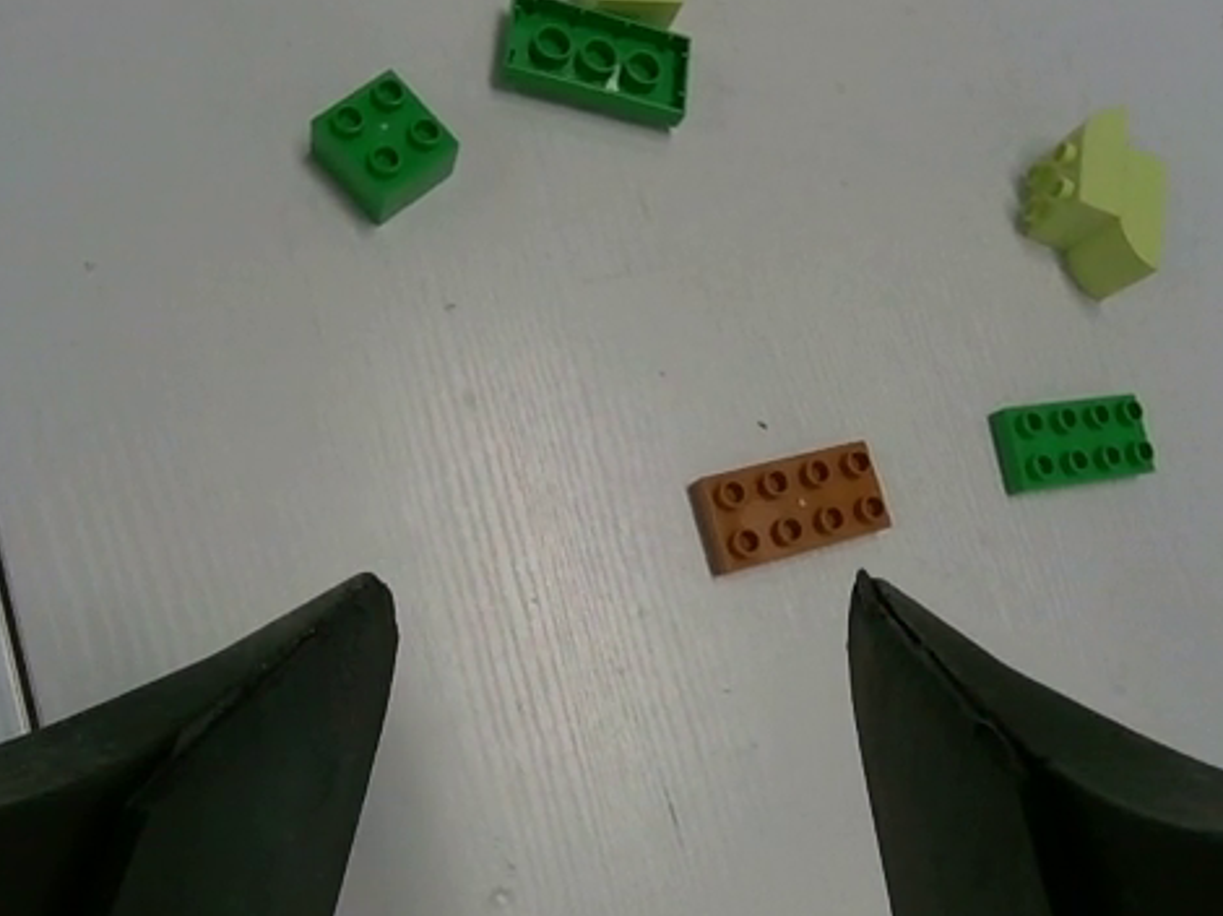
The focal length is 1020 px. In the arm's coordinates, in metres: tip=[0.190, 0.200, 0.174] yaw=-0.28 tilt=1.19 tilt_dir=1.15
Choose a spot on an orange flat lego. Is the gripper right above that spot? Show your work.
Orange flat lego: at (792, 503)
Where the gripper would land: (451, 688)
Gap right in the picture ≈ 0.106 m
Gap up in the picture ≈ 0.063 m
Picture right, in the arm's axes = (cos(yaw), sin(yaw)) = (cos(-0.28), sin(-0.28)) = (0.961, -0.276)
Picture up, in the arm's axes = (-sin(yaw), cos(yaw)) = (0.276, 0.961)
Move = gap right × picture right + gap up × picture up = 0.106 × (0.961, -0.276) + 0.063 × (0.276, 0.961) = (0.119, 0.031) m
Goal = tip + move = (0.190, 0.200) + (0.119, 0.031) = (0.309, 0.231) m
Distance to move = √(0.119² + 0.031²) = 0.123 m
Lined up (within 0.02 m)? 0.123 ≥ 0.02, so no
